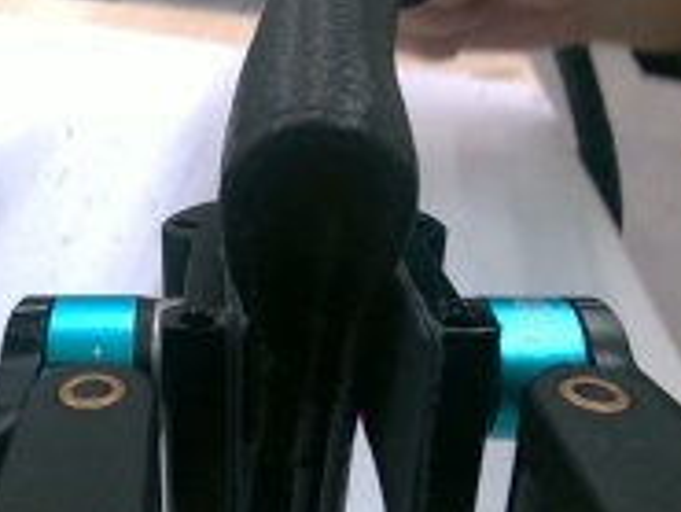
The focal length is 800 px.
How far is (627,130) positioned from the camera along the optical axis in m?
2.24

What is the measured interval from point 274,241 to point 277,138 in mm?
10

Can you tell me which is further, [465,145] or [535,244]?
[465,145]

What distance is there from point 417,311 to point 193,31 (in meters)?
0.50

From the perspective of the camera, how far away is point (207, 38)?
52.7 centimetres

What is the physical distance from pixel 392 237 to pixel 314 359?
15 mm

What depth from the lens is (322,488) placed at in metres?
0.09

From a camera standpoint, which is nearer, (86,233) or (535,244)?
(86,233)

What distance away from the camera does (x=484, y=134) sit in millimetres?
427

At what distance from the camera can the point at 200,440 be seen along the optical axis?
3.17 inches

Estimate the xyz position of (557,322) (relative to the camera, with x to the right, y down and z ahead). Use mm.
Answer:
(22, 7, 87)

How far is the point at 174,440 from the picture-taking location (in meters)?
0.08

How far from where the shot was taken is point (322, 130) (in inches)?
2.74

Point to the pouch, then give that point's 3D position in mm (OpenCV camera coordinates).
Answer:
(325, 189), at (-2, -6, 72)

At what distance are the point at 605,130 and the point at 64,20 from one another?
0.35 metres

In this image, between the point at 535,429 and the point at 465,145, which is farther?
the point at 465,145

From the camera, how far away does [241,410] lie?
8.3cm

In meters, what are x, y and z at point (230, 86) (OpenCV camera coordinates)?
(-0.061, -0.092, 0.433)
